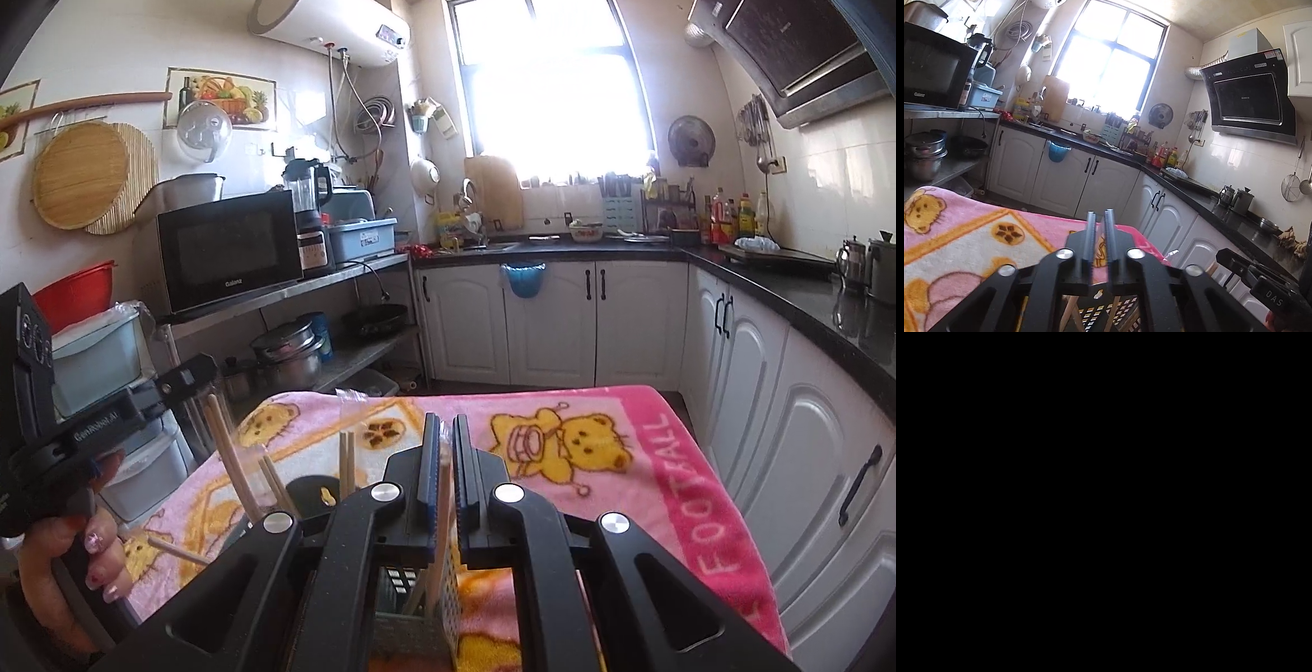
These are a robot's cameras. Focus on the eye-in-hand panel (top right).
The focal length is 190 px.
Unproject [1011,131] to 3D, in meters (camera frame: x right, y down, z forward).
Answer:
(-0.770, -0.281, 1.336)

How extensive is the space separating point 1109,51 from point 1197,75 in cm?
108.0

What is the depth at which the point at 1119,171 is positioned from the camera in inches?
61.76

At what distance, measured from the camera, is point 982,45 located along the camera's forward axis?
685mm

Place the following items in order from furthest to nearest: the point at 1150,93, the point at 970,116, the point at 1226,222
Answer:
the point at 1150,93
the point at 970,116
the point at 1226,222

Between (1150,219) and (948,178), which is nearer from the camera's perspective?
(948,178)

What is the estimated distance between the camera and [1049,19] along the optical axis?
151.6 cm

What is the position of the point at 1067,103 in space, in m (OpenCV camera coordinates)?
(-0.440, -0.685, 1.937)

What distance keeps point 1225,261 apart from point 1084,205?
1.49 metres

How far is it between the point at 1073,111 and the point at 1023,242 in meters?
1.75

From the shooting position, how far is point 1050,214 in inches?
60.76

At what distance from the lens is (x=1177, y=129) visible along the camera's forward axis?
2.15 metres

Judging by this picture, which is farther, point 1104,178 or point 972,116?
point 1104,178

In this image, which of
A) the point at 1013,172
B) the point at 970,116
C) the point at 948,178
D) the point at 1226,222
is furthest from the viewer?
the point at 1013,172

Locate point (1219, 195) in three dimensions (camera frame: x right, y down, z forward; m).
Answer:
(0.760, 0.192, 1.092)

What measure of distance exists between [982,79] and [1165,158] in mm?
1836

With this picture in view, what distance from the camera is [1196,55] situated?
204.6 centimetres

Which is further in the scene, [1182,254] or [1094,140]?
[1094,140]

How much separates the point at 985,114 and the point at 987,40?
0.49 metres

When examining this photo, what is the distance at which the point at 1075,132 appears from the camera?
1.95 metres

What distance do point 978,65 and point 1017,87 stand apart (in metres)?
0.93

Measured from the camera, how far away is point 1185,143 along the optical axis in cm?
197.8

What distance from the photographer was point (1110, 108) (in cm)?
207.3
